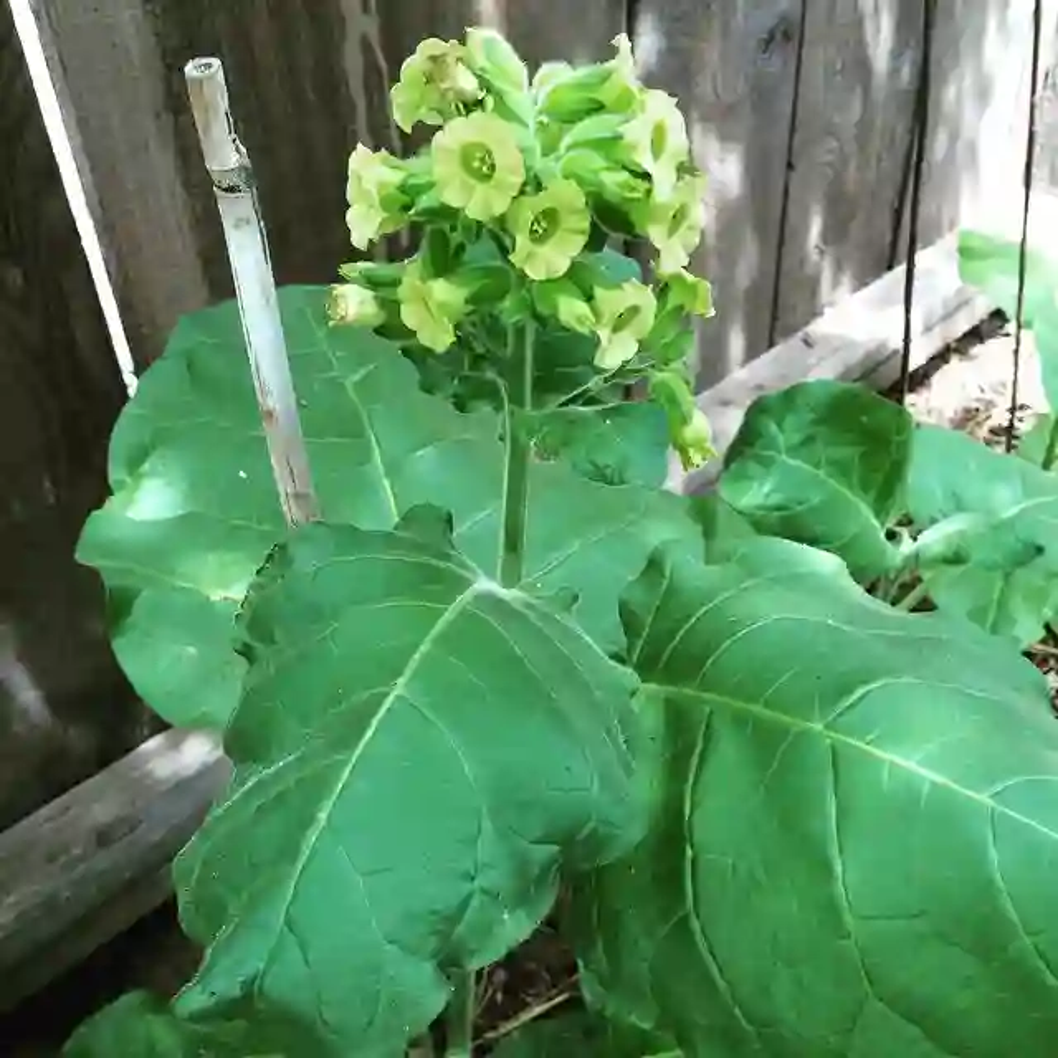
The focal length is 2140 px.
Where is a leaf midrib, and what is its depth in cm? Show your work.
Pixel: (366, 743)
Endpoints: (263, 964), (475, 581)
Size in the image = sqrt((475 - 263)^2 + (964 - 581)^2) = 438 px
Physical size ≈ 16.2 cm
Distance = focal length * physical size / size in the image = 2140 * 16.2 / 438 = 79.2 cm
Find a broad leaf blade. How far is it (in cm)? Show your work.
Pixel: (356, 471)
Endpoints: (93, 516), (673, 496)
Size in the image = sqrt((673 - 93)^2 + (516 - 496)^2) = 580 px
Physical size ≈ 28.9 cm
Distance = focal length * physical size / size in the image = 2140 * 28.9 / 580 = 106.6 cm
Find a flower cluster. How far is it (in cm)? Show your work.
Pixel: (536, 214)
Endpoints: (394, 114), (705, 316)
Size in the image = sqrt((705 - 394)^2 + (316 - 114)^2) = 371 px
Physical size ≈ 14.8 cm
Distance = focal length * physical size / size in the image = 2140 * 14.8 / 371 = 85.4 cm
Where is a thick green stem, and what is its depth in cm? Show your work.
Pixel: (516, 457)
Endpoints: (509, 586), (523, 324)
Size in the image = sqrt((523 - 509)^2 + (586 - 324)^2) = 262 px
Physical size ≈ 11.4 cm
Distance = focal length * physical size / size in the image = 2140 * 11.4 / 262 = 93.1 cm
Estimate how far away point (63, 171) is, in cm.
109.3
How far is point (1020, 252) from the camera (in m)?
1.42
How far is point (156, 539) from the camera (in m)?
1.04
